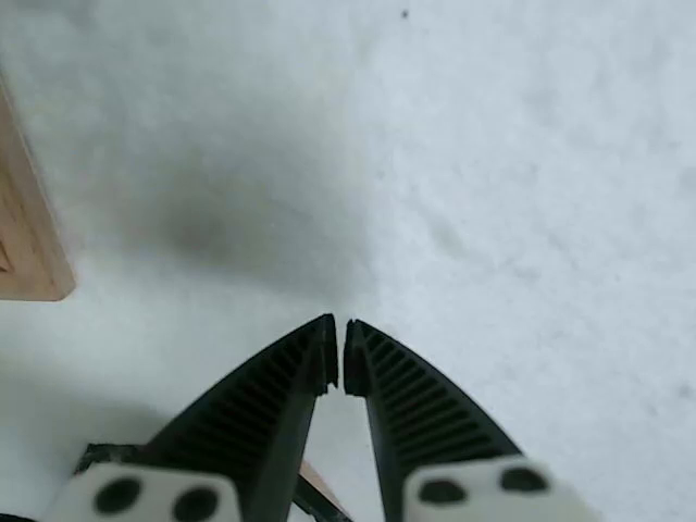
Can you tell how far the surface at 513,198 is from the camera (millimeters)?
114
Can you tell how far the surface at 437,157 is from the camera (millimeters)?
111
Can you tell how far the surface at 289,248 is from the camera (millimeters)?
127
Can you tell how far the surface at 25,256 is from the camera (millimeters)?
127
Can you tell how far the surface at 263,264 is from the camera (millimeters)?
131
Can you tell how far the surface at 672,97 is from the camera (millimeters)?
100
